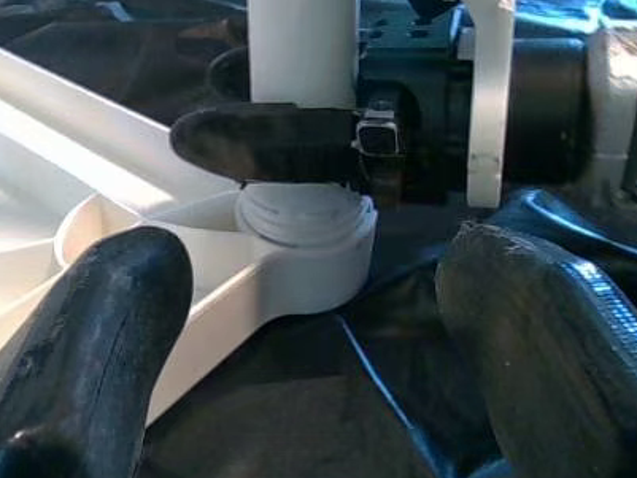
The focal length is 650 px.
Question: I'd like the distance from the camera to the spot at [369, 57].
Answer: 20.2 centimetres

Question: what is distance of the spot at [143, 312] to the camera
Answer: 7.9 centimetres

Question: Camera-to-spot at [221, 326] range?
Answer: 21.5 centimetres

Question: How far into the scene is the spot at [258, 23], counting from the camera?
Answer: 19.5 centimetres

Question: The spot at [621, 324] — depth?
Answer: 7.1 centimetres

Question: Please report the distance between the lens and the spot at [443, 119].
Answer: 19.8 centimetres

